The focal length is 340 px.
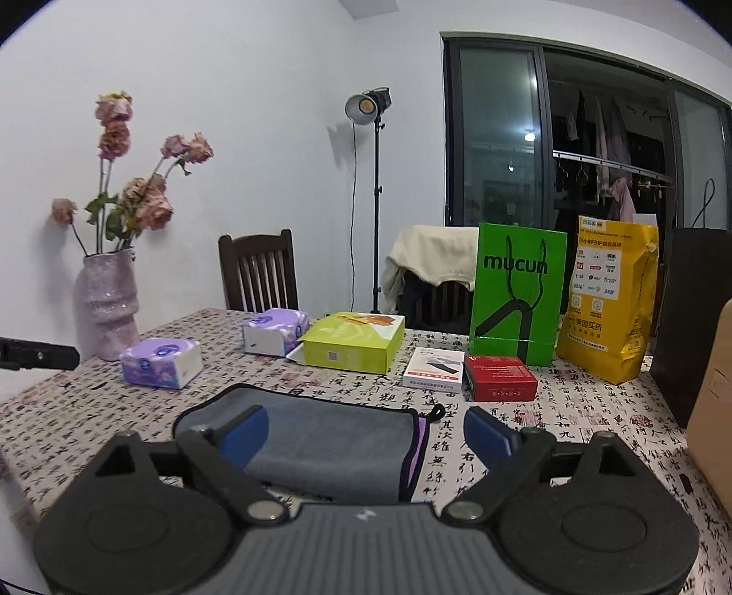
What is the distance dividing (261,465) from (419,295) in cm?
128.6

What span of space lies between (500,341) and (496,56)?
85.17 inches

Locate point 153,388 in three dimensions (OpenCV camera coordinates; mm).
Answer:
(-389, 108, 522)

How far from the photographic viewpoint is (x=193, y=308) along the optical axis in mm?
1010

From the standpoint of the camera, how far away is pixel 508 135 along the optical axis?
71.01 inches

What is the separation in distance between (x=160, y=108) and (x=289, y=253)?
84.1 centimetres

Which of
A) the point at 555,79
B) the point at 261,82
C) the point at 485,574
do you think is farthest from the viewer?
the point at 555,79

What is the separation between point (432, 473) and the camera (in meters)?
0.36

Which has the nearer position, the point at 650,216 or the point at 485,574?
the point at 485,574

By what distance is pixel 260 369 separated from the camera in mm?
626

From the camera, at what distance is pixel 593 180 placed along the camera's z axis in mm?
2455

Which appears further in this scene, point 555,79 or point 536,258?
point 555,79

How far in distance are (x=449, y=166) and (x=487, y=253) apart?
1614mm

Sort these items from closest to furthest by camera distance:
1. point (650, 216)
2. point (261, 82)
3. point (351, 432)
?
point (351, 432) → point (650, 216) → point (261, 82)

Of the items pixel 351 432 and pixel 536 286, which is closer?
pixel 351 432

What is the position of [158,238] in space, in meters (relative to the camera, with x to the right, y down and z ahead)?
(-0.608, -0.262, 0.823)

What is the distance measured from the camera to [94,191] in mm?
573

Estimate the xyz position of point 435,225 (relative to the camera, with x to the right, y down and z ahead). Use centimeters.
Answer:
(41.5, -63.9, 200.2)

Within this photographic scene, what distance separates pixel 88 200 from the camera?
1.855ft

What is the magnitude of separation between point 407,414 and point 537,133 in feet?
6.92

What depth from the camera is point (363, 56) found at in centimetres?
176.7

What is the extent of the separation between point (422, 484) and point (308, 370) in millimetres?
344

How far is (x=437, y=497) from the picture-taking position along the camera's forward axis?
32.4 centimetres
